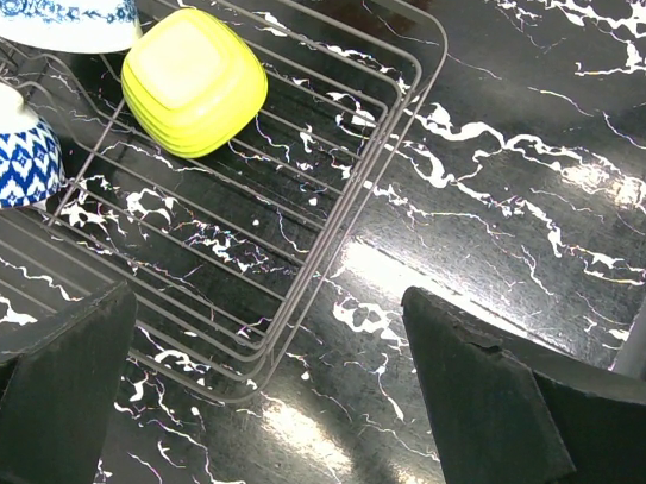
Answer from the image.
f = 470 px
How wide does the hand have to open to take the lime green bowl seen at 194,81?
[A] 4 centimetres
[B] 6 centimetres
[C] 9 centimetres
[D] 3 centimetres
[C]
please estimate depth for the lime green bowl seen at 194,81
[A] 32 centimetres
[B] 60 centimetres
[A]
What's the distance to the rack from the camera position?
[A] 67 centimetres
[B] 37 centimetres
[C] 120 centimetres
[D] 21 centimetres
[B]
